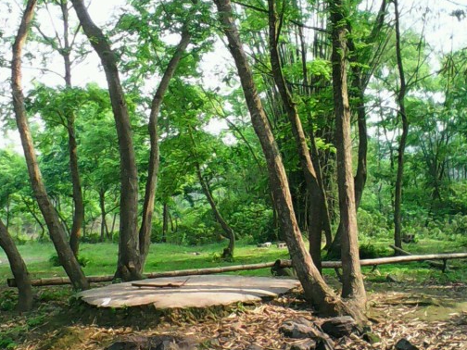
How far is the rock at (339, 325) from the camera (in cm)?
560.2
